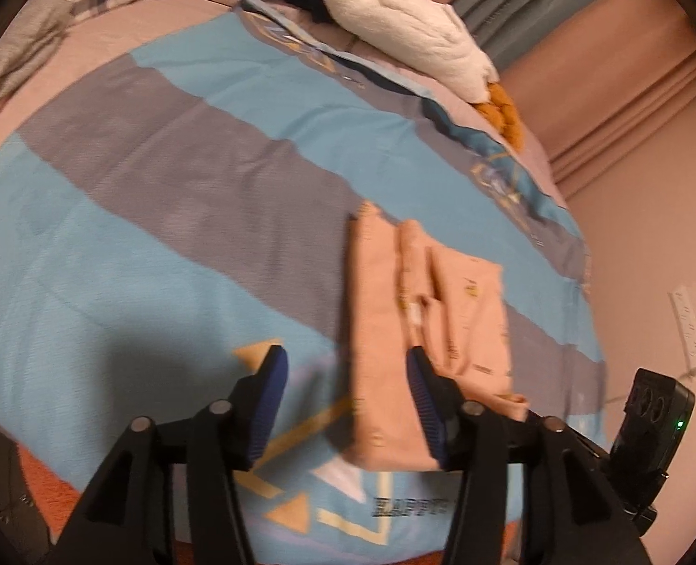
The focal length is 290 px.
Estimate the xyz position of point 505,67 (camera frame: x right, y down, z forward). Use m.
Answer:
(0.761, -1.046, 0.930)

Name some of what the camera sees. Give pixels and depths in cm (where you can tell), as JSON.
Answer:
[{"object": "bed", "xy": [140, 236], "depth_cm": 15.5}, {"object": "peach garment", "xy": [396, 312], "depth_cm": 22.1}, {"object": "plush toy", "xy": [410, 23]}]

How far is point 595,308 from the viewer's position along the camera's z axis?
103.7 cm

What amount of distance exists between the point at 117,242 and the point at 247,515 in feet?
0.633

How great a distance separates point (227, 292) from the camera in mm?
176

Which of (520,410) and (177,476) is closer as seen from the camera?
(177,476)

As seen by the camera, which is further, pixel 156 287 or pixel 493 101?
pixel 493 101

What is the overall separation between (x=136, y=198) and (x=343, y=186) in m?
0.200

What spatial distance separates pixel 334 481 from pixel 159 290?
0.168 metres

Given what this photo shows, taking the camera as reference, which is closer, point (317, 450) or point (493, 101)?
point (317, 450)

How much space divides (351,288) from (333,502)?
161mm

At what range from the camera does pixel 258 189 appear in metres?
0.226

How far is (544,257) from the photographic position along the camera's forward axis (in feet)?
1.995

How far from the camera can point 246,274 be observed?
19.0 centimetres

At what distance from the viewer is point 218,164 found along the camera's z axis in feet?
0.702

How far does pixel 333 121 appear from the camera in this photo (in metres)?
0.331

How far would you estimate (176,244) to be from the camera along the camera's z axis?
0.169 m

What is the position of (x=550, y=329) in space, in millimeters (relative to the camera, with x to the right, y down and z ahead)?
(397, 93, 453)
